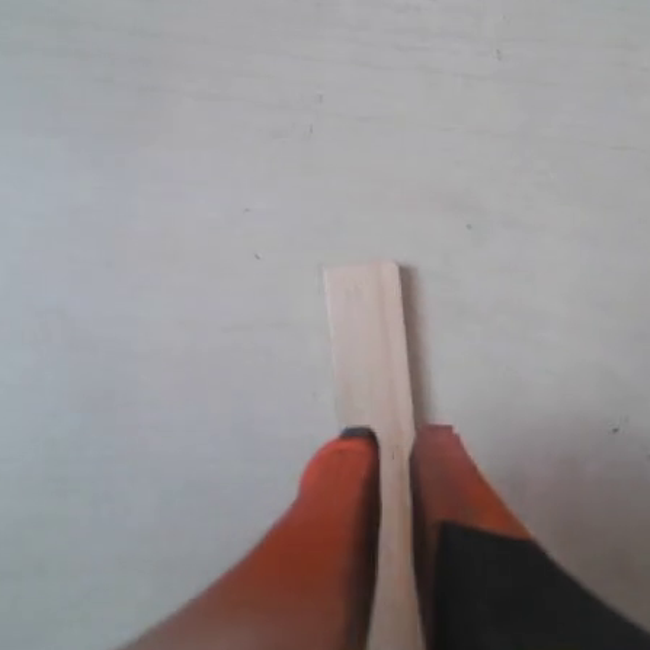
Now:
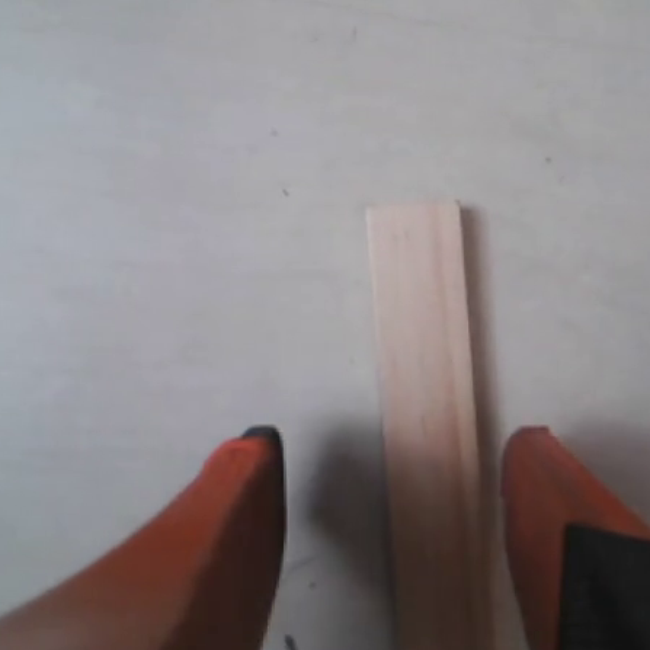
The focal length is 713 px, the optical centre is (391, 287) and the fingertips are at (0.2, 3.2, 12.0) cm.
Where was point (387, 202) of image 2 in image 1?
[339, 263]
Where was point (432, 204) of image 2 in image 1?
[376, 264]
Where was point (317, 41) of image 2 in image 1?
[279, 136]
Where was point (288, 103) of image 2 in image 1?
[256, 186]
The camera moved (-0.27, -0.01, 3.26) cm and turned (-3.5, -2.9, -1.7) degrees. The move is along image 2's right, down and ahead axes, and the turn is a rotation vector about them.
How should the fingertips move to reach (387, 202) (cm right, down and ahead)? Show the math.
In image 1: (339, 263)
Lens distortion: small
With the camera's turn undone = (339, 263) rotated by (3.5, 2.9, 1.7) degrees = (376, 218)
Disparity in y = 218 - 202 = 16 px
Pixels from centre = 218 - 287 = -69 px
Depth = (focal length × move down - pixels from centre × move ahead) / disparity = (713 × (-0.01) - (-69) × 3.26) / 16 = (-7.13 - (-224.94)) / 16 = 217.81 / 16 = 13.6 cm
Right of the camera = (x - centre x) × depth / focal length = (387 - 391) × 13.6 / 713 = -0.1 cm
Down from the camera = (y - centre y) × depth / focal length = (202 - 287) × 13.6 / 713 = -1.6 cm
Offset = (right, down, depth) - fingertips = (-0.1, -1.6, 13.6) - (0.2, 3.2, 12.0) = (-0.3, -4.8, 1.6) cm
Is that point where the fingertips would close? no
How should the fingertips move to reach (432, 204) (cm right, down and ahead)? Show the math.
In image 1: (376, 264)
Lens distortion: small
With the camera's turn undone = (376, 264) rotated by (3.5, 2.9, 1.7) degrees = (413, 220)
Disparity in x = 413 - 432 = -19 px
Pixels from centre = 413 - 391 = 22 px
Depth = (focal length × move right - pixels from centre × move ahead) / disparity = (713 × (-0.27) - 22 × 3.26) / (-19) = (-192.51 - 71.72) / (-19) = -264.23 / (-19) = 13.9 cm
Right of the camera = (x - centre x) × depth / focal length = (432 - 391) × 13.9 / 713 = 0.8 cm
Down from the camera = (y - centre y) × depth / focal length = (204 - 287) × 13.9 / 713 = -1.6 cm
Offset = (right, down, depth) - fingertips = (0.8, -1.6, 13.9) - (0.2, 3.2, 12.0) = (0.6, -4.8, 1.9) cm
Is that point where the fingertips would close? no
